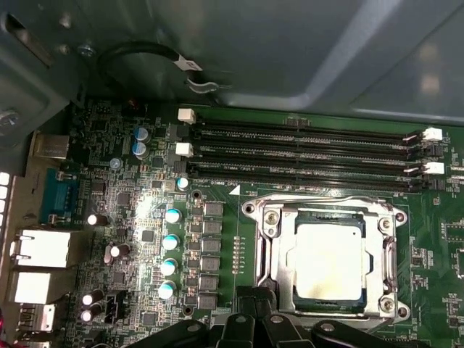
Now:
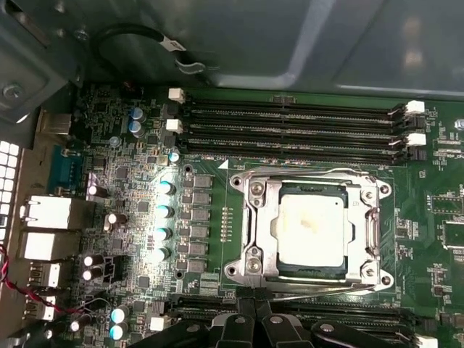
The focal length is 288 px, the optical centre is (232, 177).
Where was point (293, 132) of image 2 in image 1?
[308, 156]
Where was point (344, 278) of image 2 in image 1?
[362, 311]
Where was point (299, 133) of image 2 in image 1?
[313, 158]
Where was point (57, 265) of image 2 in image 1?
[52, 306]
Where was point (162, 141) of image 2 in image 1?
[169, 164]
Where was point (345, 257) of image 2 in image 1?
[363, 289]
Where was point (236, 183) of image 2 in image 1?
[248, 211]
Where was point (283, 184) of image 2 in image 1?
[298, 212]
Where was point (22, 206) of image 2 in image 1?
[13, 243]
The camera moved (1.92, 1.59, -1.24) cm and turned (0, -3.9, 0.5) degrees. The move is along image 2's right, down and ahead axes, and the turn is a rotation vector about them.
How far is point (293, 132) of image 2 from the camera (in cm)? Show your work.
Match in image 1: (308, 156)
Lens distortion: small
Without the rotation = (308, 156) rotated by (0, 3.9, -0.5) degrees = (329, 155)
Parallax in x = 329 - 293 = 36 px
Pixels from centre = 329 - 232 = 97 px
Depth = (focal length · move right - pixels from centre · move ahead) / parallax = (288 · 1.92 - 97 · (-1.24)) / 36 = (552.96 - (-120.28)) / 36 = 673.24 / 36 = 18.7 cm
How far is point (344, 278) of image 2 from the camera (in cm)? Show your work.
Match in image 1: (362, 311)
Lens distortion: small
Without the rotation = (362, 311) rotated by (0, 3.9, -0.5) degrees = (388, 314)
Parallax in x = 388 - 344 = 44 px
Pixels from centre = 388 - 232 = 156 px
Depth = (focal length · move right - pixels from centre · move ahead) / parallax = (288 · 1.92 - 156 · (-1.24)) / 44 = (552.96 - (-193.44)) / 44 = 746.4 / 44 = 17.0 cm
